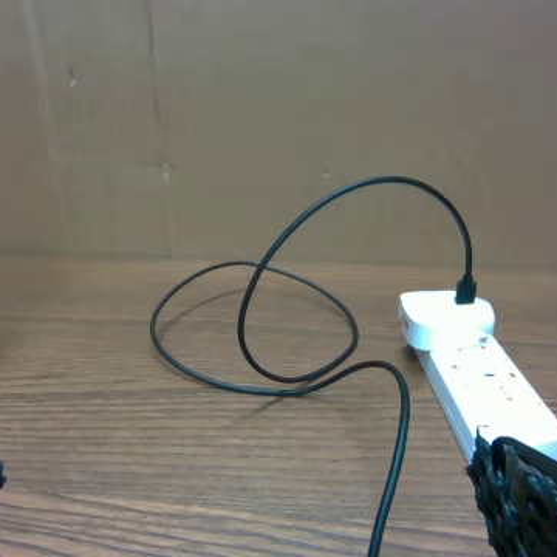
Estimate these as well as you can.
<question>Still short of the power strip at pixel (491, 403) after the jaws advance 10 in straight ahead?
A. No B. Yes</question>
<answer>A</answer>
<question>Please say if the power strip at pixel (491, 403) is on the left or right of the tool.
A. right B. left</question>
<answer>A</answer>
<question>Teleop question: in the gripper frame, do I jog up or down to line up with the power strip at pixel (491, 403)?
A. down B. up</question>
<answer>A</answer>
